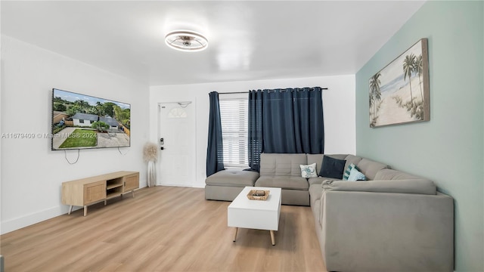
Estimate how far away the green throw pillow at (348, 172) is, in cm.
344.1
